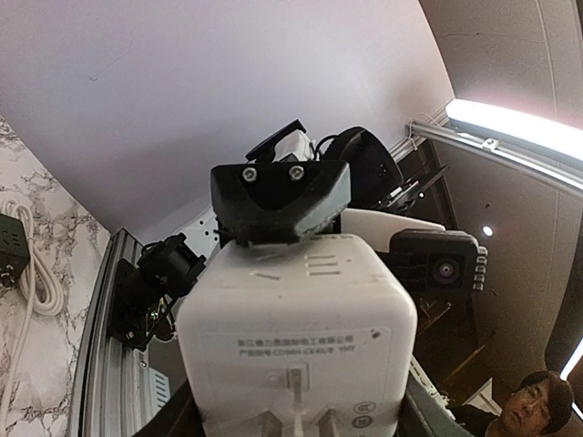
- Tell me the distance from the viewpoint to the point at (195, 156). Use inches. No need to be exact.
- about 24 in
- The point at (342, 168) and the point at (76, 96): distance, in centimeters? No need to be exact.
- about 60 cm
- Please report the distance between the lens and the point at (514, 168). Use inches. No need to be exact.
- about 20 in
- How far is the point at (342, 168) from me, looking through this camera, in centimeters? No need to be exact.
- about 13 cm
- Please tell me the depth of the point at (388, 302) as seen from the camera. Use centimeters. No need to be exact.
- about 6 cm
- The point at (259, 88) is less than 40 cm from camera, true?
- no
